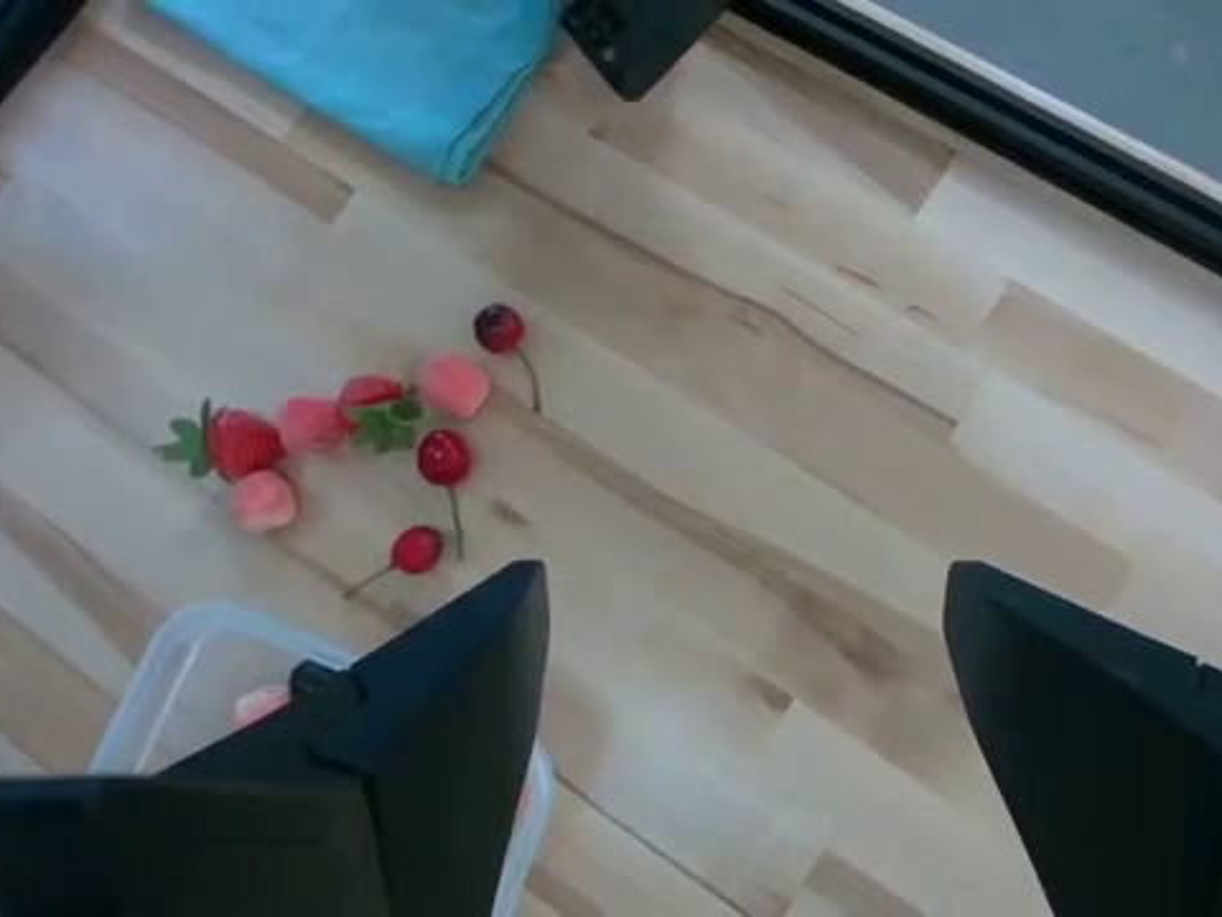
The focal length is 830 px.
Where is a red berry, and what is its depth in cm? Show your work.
Position in the image: (245, 441)
Endpoints: (231, 407), (253, 472)
Size in pixels = √((253 − 231)² + (472 − 407)²) = 69 px
Physical size ≈ 3.3 cm
Depth = focal length × physical size ÷ size in pixels = 830 × 3.3 ÷ 69 = 39.7 cm
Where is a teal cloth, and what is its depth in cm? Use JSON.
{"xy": [416, 67], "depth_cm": 42.6}
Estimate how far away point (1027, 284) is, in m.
0.39
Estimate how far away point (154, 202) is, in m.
0.43
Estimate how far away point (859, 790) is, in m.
0.36
